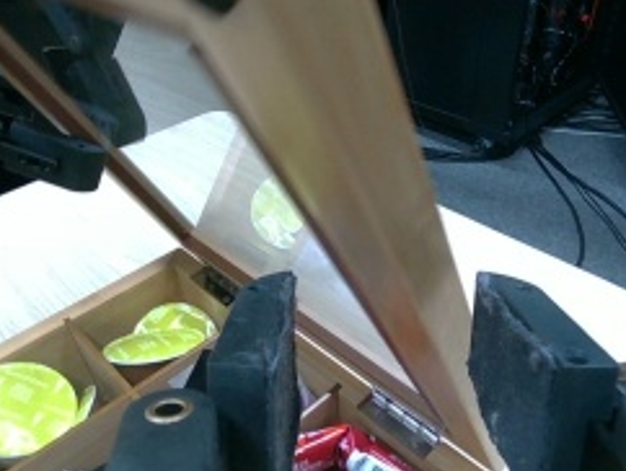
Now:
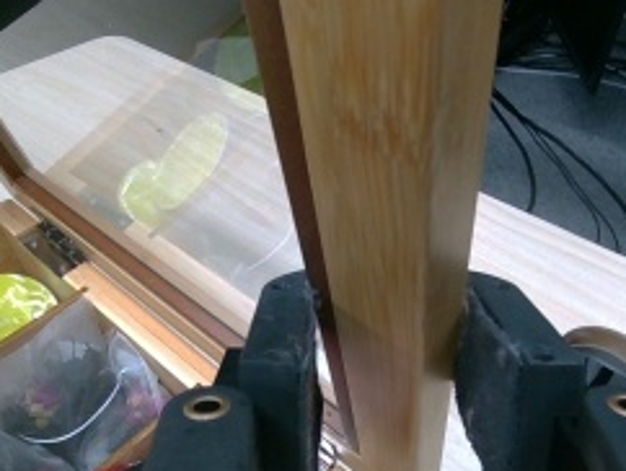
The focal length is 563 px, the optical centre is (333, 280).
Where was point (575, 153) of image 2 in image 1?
[624, 211]
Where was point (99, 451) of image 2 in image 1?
hidden
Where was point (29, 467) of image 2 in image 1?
hidden
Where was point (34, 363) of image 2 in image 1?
hidden
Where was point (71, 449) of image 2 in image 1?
hidden
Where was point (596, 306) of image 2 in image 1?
out of view
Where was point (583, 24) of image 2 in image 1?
out of view
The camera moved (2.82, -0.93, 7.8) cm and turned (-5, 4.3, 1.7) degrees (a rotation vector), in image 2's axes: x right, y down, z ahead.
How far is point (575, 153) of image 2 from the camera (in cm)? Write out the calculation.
In image 1: (624, 211)
Lens distortion: small
Corrected for the turn = (624, 211) rotated by (5, -4.3, -1.7) degrees = (573, 156)
Parallax in y = 156 - 153 = 3 px, too small to triangulate
Estimated depth: about 152.7 cm
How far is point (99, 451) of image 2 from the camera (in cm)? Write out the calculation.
In image 1: hidden, so can't triangulate
Estimated depth: about 18.5 cm
